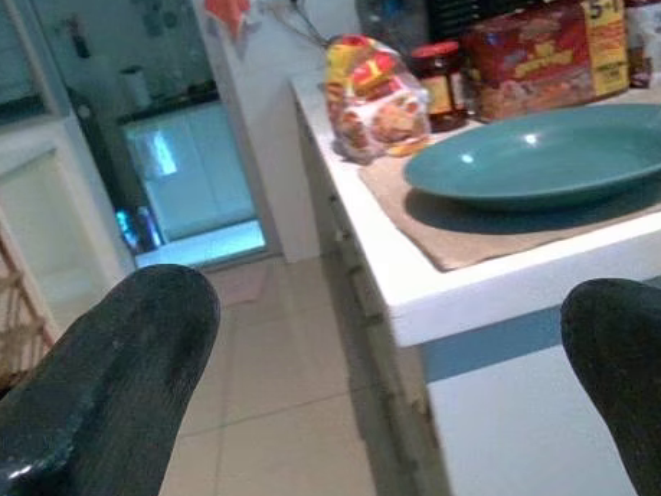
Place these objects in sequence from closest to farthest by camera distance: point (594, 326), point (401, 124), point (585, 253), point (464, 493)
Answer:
point (594, 326) → point (585, 253) → point (464, 493) → point (401, 124)

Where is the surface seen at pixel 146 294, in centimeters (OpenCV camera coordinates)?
(-2.6, 0.7, 8.3)

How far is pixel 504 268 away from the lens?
347 mm

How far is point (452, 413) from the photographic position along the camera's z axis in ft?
1.308

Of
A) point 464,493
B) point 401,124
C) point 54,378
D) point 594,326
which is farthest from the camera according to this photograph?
point 401,124

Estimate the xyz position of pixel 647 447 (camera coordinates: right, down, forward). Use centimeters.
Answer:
(4.3, 2.7, 7.9)

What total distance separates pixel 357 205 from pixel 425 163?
0.246ft

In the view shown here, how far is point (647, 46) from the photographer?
648 mm

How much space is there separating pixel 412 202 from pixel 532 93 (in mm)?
259

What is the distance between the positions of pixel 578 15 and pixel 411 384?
0.466 metres

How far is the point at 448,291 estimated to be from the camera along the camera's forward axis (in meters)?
0.342

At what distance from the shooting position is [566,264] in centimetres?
34.3

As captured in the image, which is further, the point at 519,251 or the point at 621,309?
the point at 519,251

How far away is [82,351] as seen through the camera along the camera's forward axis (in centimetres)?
7.0

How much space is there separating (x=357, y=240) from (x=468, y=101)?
13.09 inches

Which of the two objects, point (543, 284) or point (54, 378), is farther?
point (543, 284)

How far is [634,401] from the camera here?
81 mm

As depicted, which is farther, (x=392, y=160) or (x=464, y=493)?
(x=392, y=160)

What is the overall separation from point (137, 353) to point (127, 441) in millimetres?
10

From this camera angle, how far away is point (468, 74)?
0.694 meters

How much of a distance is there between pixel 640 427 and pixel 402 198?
445mm

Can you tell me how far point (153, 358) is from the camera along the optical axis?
0.078m

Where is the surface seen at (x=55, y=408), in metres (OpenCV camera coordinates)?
(-0.029, 0.017, 0.062)
